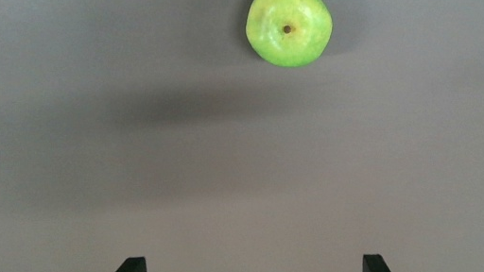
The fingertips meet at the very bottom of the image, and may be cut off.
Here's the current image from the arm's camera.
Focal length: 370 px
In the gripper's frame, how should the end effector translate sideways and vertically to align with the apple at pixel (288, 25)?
0.021m to the right, 0.133m up.
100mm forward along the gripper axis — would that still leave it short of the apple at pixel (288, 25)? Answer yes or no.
Yes.
